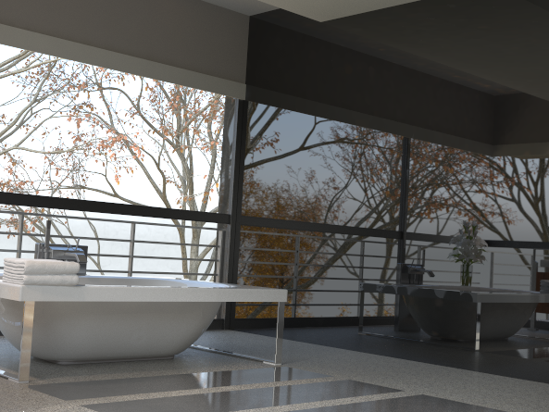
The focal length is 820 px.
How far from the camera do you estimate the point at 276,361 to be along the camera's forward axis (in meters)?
5.50

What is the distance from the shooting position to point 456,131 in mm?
6090

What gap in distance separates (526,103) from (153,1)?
10.8 feet

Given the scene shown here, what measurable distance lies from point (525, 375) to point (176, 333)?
7.70 feet

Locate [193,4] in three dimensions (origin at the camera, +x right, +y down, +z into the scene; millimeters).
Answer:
(-737, -1825, 7387)

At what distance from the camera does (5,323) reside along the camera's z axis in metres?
4.82

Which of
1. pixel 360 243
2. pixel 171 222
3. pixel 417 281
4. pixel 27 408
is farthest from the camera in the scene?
pixel 171 222

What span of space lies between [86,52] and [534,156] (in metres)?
3.56

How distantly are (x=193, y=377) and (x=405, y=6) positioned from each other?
11.4 ft

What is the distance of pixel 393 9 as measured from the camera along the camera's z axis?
6.61 metres

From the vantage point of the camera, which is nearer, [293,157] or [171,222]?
[293,157]

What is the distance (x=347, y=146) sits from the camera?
6.84 metres

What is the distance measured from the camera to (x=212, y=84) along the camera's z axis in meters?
7.53

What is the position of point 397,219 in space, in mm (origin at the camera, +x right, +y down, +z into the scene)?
(958, 107, 6412)

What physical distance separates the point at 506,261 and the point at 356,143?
1.67 metres

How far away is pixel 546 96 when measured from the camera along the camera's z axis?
5598 millimetres

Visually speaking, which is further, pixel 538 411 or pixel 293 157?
pixel 293 157

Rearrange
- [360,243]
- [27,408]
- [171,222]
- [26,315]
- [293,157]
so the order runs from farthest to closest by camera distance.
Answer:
[171,222], [293,157], [360,243], [26,315], [27,408]

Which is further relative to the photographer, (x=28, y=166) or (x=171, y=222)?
(x=171, y=222)

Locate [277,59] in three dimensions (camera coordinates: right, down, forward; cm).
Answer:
(3, -135, 754)

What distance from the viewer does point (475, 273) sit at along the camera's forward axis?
588 cm

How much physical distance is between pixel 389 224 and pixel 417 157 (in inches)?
22.4

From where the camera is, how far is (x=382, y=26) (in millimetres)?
6677
